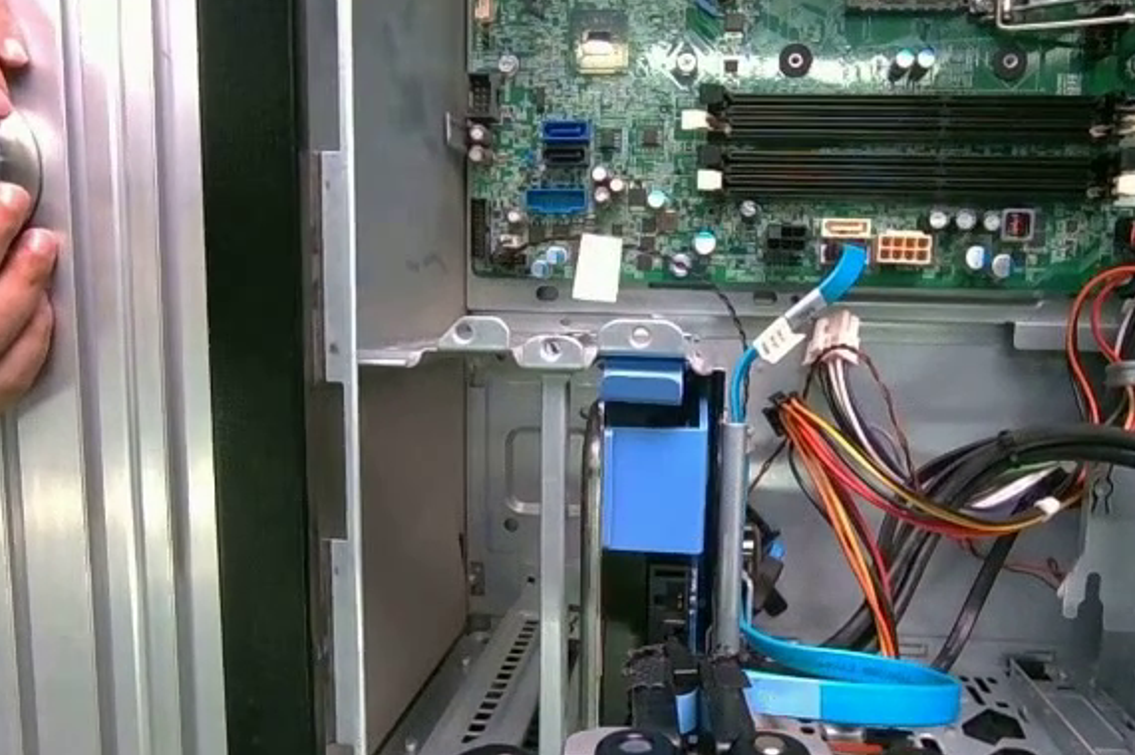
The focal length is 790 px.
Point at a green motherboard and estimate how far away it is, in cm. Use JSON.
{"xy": [736, 88], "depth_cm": 29.0}
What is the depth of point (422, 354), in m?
0.168
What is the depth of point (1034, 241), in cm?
28.5
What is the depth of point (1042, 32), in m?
0.277
